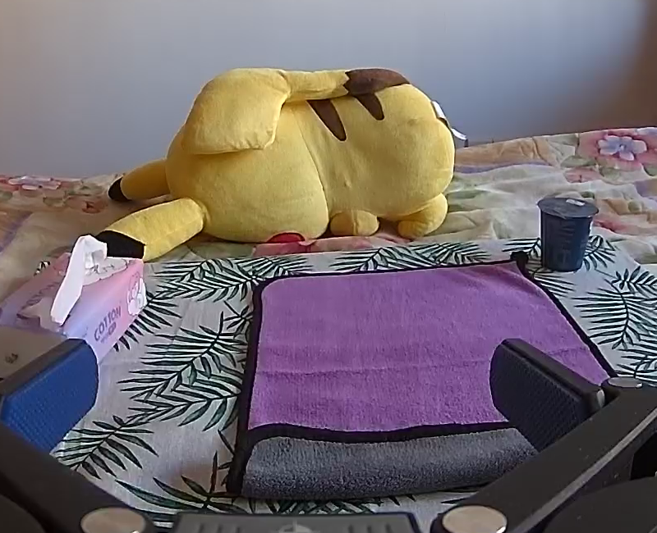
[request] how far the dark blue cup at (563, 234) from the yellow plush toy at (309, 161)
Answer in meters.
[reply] 0.327
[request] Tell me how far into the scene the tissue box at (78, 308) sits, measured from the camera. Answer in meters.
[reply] 0.458
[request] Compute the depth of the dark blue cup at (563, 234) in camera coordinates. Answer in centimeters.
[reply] 61.0
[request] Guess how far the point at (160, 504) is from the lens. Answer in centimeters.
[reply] 33.6
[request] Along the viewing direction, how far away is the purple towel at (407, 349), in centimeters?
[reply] 49.0
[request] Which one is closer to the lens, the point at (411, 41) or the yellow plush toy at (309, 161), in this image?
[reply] yellow plush toy at (309, 161)
